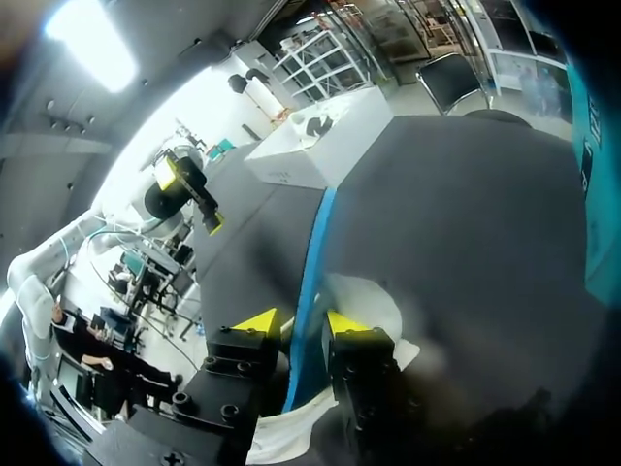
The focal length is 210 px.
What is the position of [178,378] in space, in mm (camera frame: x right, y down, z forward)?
(-1370, 1550, 1507)

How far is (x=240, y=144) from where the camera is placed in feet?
14.201

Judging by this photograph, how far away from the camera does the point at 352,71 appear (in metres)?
2.735

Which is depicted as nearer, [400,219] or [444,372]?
[444,372]

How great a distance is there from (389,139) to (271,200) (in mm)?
338

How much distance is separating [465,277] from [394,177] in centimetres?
20.6

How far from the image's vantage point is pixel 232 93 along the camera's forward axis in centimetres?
362.9

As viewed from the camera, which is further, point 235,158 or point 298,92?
point 298,92

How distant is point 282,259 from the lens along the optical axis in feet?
1.191

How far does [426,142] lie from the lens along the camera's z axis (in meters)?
0.307

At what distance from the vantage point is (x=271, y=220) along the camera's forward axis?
472 mm

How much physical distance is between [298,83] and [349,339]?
554.6cm

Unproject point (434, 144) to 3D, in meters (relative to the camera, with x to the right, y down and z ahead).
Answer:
(0.237, -0.167, 0.292)

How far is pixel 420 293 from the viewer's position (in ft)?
0.610

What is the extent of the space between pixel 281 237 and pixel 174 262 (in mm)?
1964

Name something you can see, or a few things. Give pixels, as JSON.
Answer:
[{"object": "white shoe", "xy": [374, 296]}, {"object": "insole", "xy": [312, 238]}]

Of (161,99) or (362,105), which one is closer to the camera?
(362,105)

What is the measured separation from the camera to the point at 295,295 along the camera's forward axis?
29.4 cm
